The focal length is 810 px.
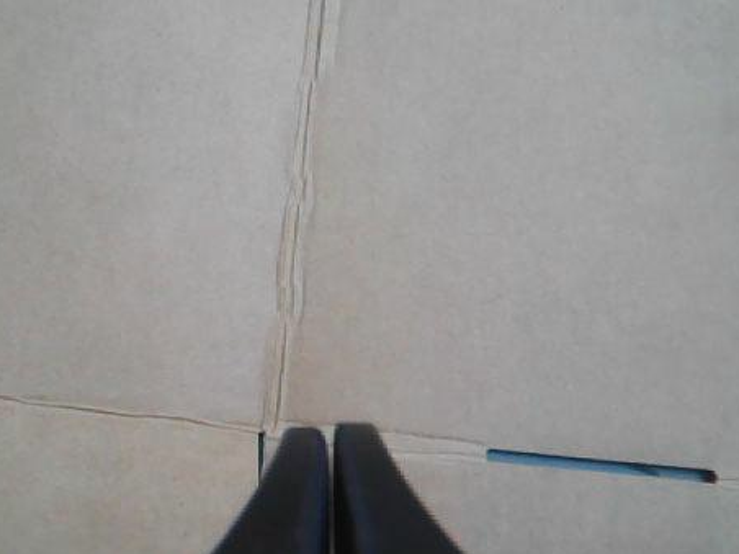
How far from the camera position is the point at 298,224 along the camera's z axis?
242mm

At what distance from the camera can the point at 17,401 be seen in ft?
0.717

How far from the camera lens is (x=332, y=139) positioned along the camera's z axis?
0.830 feet

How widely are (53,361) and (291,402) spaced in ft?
0.223

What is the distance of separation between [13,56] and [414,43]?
130 mm

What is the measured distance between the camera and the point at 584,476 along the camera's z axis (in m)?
0.221

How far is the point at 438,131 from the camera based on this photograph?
0.842ft

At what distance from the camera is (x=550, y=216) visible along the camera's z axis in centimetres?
24.8

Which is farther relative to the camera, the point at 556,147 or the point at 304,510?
the point at 556,147

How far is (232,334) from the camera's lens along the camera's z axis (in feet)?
0.750

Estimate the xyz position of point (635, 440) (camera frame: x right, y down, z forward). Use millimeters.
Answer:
(72, 44, 225)

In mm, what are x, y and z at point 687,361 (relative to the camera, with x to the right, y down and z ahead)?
(89, 24, 234)

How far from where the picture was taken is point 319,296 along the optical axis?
9.23 inches

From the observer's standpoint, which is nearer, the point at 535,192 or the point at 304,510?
the point at 304,510

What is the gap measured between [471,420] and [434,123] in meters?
0.095

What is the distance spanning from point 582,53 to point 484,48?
0.032 m

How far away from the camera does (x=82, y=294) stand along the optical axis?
23.0 centimetres

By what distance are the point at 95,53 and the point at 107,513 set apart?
0.145m

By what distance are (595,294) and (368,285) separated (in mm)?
66

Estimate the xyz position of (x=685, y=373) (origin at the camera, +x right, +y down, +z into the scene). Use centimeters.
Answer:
(8.8, 2.7, 23.3)

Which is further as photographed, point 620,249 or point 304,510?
point 620,249
